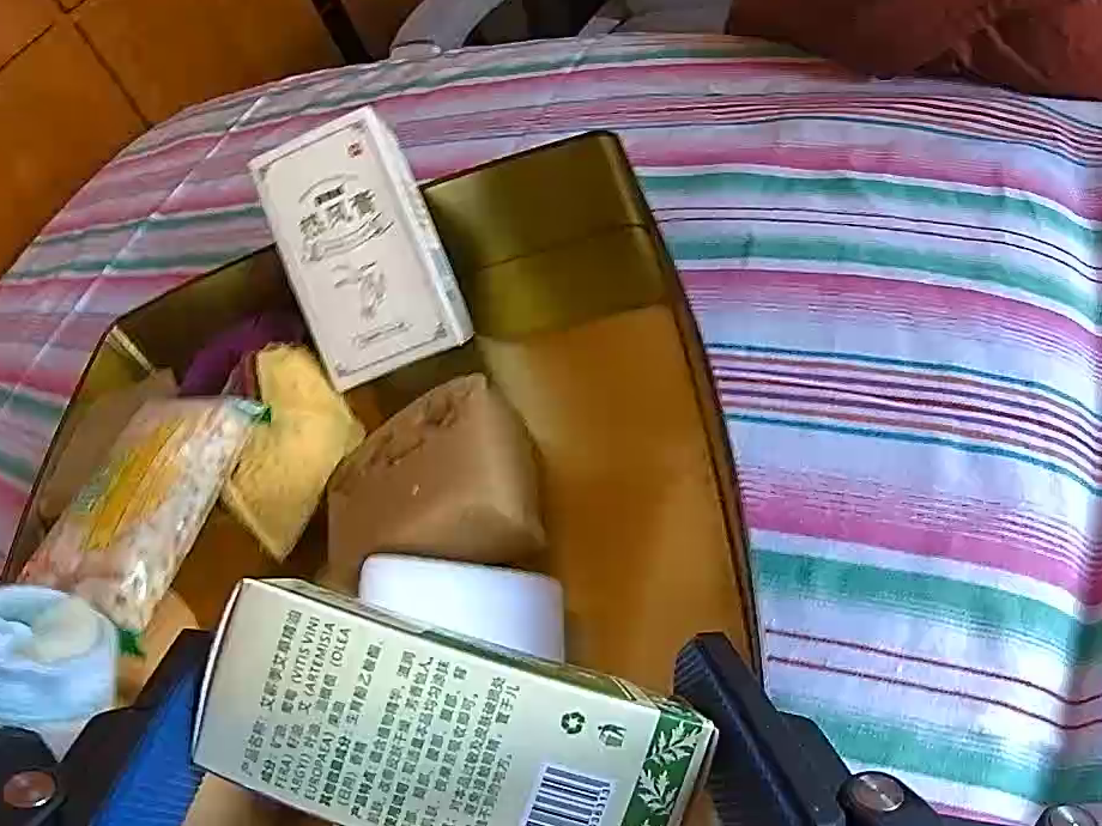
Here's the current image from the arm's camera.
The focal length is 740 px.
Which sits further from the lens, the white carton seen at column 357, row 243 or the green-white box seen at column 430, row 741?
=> The white carton.
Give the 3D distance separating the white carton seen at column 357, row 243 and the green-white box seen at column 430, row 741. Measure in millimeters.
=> 203 millimeters.
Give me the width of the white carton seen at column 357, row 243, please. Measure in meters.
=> 0.056 meters.
